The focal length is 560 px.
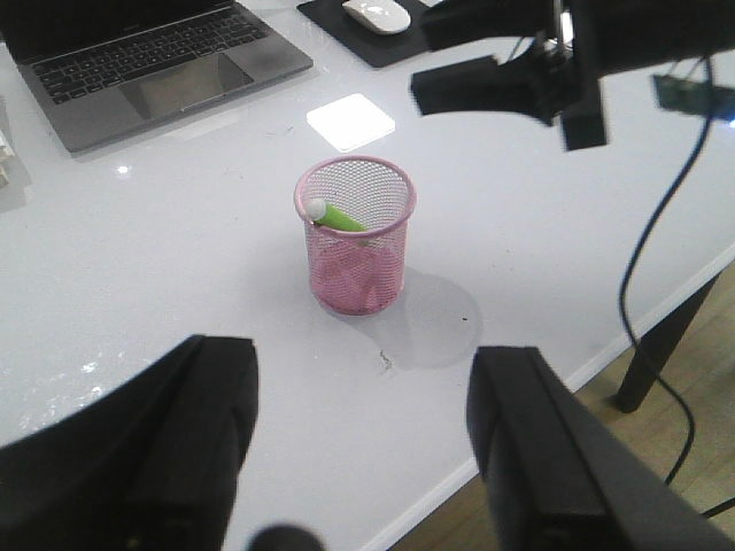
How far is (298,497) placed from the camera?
367 mm

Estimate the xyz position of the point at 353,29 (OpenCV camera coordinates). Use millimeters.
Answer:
(-21, -303, 776)

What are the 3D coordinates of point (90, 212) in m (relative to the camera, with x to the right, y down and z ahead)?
(-0.264, -0.035, 0.539)

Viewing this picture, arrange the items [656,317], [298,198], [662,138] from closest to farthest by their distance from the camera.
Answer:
[298,198] → [656,317] → [662,138]

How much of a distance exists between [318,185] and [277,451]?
19.4 centimetres

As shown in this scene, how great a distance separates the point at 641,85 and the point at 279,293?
51.6 cm

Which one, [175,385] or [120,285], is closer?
[175,385]

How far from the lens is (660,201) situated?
55.4 centimetres

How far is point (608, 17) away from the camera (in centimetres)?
28.0

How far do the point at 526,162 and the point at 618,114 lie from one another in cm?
14.7

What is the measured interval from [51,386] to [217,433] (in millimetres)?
399

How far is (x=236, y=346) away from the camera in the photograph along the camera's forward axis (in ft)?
0.363

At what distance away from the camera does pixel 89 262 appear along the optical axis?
49.7 cm

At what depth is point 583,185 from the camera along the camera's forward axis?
56.8 cm

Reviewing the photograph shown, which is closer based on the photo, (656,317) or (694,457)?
(656,317)

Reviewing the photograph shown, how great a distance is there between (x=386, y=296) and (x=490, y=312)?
8.8 centimetres

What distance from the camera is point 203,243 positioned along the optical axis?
51.2 cm

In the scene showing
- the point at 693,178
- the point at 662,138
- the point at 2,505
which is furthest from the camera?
the point at 662,138

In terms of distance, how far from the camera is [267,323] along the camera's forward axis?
455mm

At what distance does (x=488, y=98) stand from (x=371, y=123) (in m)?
0.359

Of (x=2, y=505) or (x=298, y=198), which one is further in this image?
(x=298, y=198)

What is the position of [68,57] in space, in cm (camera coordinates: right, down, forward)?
(-37.4, -24.0, 70.8)

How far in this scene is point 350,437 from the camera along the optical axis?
0.393m
